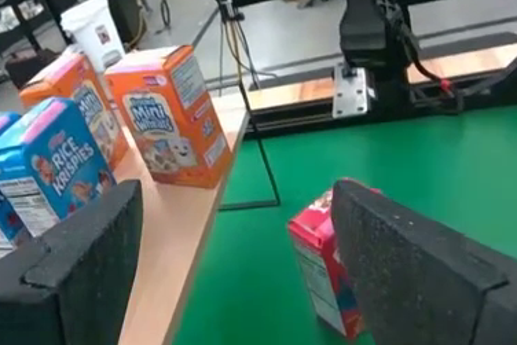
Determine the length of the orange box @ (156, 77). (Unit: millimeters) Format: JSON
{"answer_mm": 129}

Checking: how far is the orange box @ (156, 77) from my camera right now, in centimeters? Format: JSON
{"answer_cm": 35.6}

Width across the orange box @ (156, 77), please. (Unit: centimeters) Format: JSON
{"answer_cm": 7.7}

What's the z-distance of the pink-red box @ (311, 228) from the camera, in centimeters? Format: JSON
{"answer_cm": 34.8}

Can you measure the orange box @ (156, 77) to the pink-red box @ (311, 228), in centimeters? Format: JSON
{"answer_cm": 17.1}

